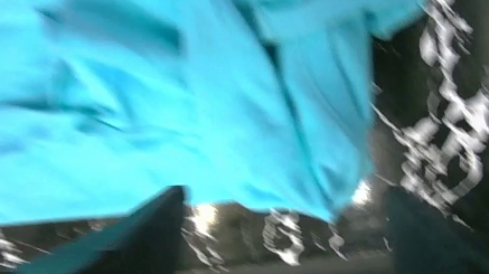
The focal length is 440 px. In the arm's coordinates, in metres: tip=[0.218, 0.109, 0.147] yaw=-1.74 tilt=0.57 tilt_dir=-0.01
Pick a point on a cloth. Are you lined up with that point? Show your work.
Cloth: pixel (140, 35)
Going straight down, the gripper lands at: (305, 116)
Offset right in the picture: about -0.090 m
Offset up in the picture: about 0.047 m
Picture right, in the arm's axes = (cos(yaw), sin(yaw)) = (cos(-1.74), sin(-1.74)) = (-0.168, -0.986)
Picture up, in the arm's axes = (-sin(yaw), cos(yaw)) = (0.986, -0.168)
Move = offset right * picture right + offset up * picture up = -0.090 * (-0.168, -0.986) + 0.047 * (0.986, -0.168) = (0.061, 0.081) m
New position = tip + move = (0.218, 0.109) + (0.061, 0.081) = (0.279, 0.190) m
Distance to move = sqrt(0.061^2 + 0.081^2) = 0.101 m
Lined up (within 0.02 m)? 0.101 >= 0.02, so no
